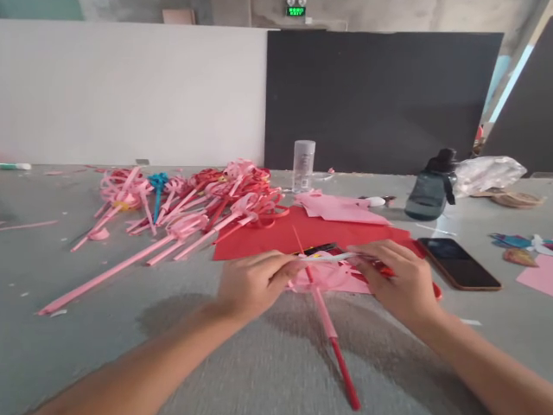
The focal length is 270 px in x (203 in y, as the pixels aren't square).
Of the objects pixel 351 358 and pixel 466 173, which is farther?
pixel 466 173

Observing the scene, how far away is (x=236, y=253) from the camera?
1.758 feet

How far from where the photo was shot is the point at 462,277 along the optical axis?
46.6cm

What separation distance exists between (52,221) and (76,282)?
1.023ft

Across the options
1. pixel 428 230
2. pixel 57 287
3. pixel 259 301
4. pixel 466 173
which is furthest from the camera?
pixel 466 173

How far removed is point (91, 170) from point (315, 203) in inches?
34.97

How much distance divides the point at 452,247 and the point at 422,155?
0.58 m

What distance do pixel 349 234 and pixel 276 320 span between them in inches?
11.67

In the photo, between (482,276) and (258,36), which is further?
(258,36)

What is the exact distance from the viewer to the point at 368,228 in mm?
621

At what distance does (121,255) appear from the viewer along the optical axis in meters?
0.53

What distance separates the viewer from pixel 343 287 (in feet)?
1.42

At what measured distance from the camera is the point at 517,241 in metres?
0.59

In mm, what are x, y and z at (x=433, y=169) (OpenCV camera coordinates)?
(362, -115, 612)

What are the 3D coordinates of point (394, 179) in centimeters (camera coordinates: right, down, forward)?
(42.3, -13.1, 95.4)

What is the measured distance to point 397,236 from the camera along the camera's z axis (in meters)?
0.59

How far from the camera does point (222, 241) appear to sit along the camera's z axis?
0.57 metres

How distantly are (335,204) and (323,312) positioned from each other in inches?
16.43

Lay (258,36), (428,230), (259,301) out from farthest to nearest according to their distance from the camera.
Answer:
(258,36) > (428,230) > (259,301)

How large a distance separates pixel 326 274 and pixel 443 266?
221 millimetres

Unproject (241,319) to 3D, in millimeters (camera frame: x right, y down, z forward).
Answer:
(-40, 174, 321)

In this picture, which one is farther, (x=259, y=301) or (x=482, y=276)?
(x=482, y=276)

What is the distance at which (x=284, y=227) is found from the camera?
0.62m
